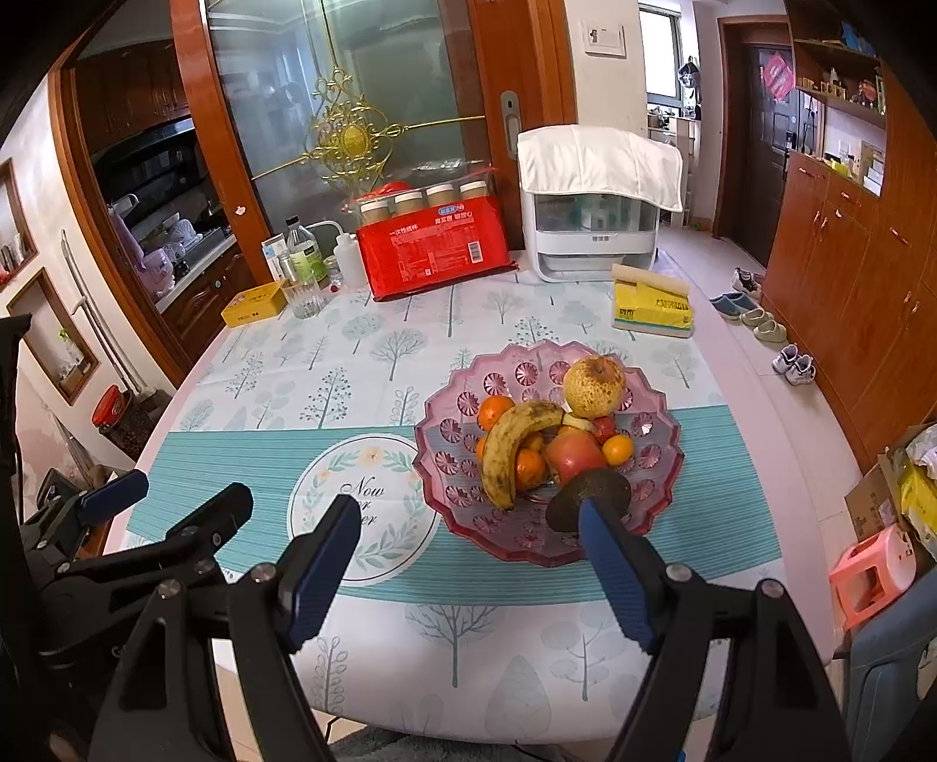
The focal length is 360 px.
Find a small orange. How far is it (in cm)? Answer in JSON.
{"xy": [496, 405], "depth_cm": 40.1}
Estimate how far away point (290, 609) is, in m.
0.064
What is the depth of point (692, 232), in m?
2.463
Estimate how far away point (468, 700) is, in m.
0.242
